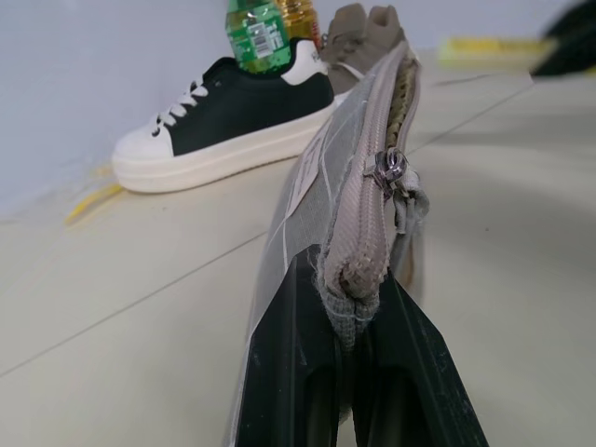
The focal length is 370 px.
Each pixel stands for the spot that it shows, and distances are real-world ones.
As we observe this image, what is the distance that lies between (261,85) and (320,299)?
333 mm

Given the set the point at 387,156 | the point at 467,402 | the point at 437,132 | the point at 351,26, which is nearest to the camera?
the point at 467,402

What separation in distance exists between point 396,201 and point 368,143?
0.061ft

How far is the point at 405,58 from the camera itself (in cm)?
13.0

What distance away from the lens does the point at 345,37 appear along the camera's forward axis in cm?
48.3

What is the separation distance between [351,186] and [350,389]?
0.129 feet

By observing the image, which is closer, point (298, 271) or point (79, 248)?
point (298, 271)

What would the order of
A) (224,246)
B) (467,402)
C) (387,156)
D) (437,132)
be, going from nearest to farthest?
(467,402) < (387,156) < (224,246) < (437,132)

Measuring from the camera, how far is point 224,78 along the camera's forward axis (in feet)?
1.196

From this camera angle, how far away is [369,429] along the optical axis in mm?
64

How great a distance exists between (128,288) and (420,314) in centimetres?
24.0

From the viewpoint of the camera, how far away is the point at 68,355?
0.211 meters

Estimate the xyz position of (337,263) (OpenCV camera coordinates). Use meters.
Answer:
(0.007, 0.006, 0.063)

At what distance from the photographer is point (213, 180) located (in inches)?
14.96

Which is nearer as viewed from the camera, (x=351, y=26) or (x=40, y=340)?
(x=40, y=340)

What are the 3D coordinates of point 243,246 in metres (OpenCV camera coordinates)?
(-0.039, 0.015, 0.269)

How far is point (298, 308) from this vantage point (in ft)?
0.212

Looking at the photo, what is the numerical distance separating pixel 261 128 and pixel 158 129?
105 mm

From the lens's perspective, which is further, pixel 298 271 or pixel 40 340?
pixel 40 340

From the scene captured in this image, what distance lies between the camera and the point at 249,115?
36.6cm

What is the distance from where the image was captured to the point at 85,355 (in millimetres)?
208

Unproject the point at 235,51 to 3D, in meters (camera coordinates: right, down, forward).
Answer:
(-0.062, -0.176, 0.369)

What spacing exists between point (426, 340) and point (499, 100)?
43.2 centimetres
